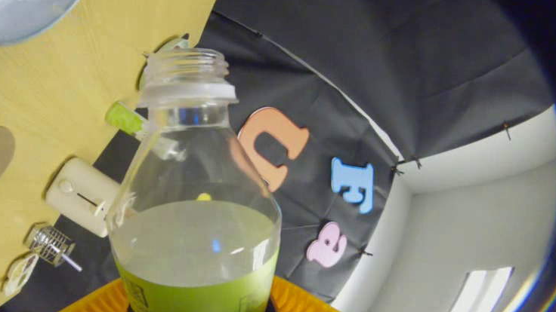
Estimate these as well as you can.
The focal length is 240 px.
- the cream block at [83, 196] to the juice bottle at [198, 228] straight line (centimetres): 49.8
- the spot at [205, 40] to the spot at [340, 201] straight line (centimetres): 101.8
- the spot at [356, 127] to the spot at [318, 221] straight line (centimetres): 58.0
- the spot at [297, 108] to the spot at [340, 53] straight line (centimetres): 37.0
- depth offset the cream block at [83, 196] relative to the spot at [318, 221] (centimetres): -67.6
